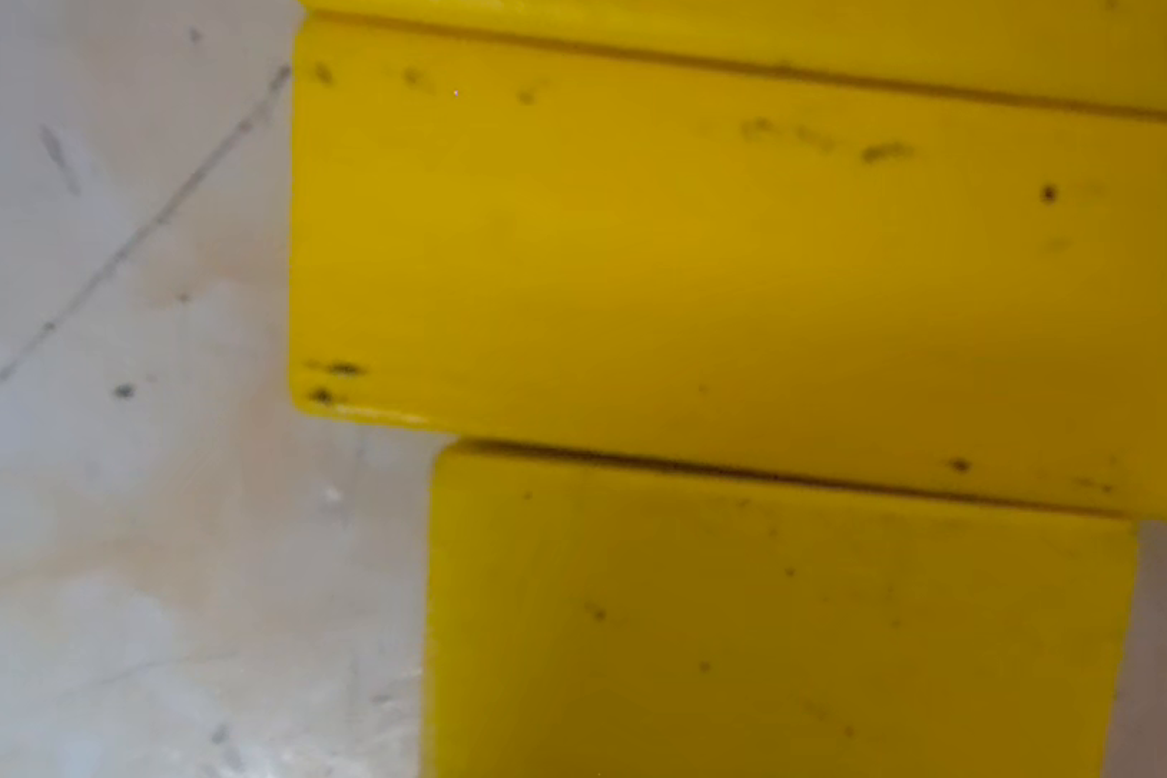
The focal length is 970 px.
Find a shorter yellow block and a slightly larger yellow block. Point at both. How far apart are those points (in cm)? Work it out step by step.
Shorter yellow block: at (703, 651), depth ≈ 8.6 cm
Slightly larger yellow block: at (627, 257), depth ≈ 7.8 cm
Gap in the image plane ≈ 3.1 cm
Depth gap = 8.6 - 7.8 = 0.8 cm
Straight-line distance = sqrt(gap in the image plane^2 + depth gap^2) = sqrt(3.1^2 + 0.8^2) = 3.2 cm
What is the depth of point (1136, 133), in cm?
7.6
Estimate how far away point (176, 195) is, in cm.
9.3
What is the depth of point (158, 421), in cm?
9.7
